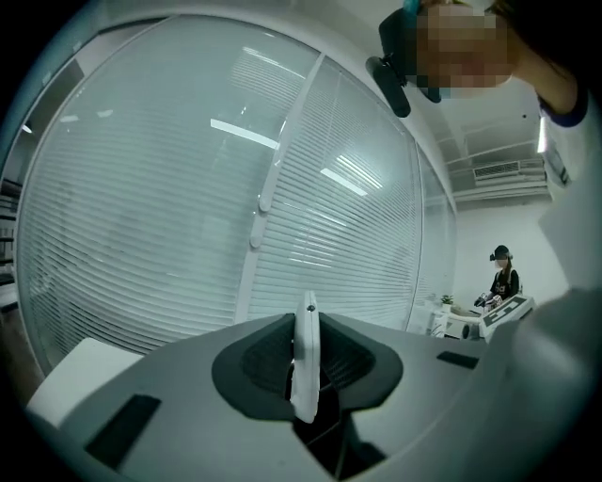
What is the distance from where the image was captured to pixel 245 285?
0.35 metres

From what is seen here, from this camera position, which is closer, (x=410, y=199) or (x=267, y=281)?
(x=267, y=281)

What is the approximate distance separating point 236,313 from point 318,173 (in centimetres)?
52.4

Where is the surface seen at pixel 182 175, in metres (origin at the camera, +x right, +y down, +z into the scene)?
(-0.323, -0.175, 0.288)

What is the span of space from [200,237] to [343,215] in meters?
0.49

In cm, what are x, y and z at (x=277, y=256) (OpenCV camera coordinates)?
(-8.0, 4.5, 42.1)

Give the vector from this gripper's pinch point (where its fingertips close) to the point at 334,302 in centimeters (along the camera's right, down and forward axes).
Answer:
(11.2, 18.5, 41.2)

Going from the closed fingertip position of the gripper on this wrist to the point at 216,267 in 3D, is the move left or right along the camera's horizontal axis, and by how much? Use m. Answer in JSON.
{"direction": "left", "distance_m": 0.238}

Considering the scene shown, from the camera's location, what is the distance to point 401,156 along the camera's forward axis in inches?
32.38

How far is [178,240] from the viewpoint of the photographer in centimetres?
29.2

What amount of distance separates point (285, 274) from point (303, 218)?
0.19m

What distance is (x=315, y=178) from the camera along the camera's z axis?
1.581 feet

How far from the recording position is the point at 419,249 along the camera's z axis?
0.86 meters

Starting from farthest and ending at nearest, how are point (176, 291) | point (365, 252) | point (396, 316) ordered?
point (396, 316)
point (365, 252)
point (176, 291)

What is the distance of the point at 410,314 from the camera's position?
2.699 ft

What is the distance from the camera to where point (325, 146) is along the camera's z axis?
1.657 ft

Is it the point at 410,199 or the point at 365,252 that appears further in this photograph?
the point at 410,199

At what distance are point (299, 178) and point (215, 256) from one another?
0.35m

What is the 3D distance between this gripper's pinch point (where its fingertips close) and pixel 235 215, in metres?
0.34

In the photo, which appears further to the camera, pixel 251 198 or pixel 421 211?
pixel 421 211

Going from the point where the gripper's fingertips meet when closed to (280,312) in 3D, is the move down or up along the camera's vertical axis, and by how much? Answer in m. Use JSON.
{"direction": "down", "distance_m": 0.173}

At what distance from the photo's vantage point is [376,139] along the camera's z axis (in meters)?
0.68

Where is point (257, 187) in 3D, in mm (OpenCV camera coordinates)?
(-135, -156, 386)

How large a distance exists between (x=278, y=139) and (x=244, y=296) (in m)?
0.49

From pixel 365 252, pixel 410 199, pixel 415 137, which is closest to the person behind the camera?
pixel 365 252

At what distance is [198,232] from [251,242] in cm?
14.3

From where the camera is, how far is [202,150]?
30.8cm
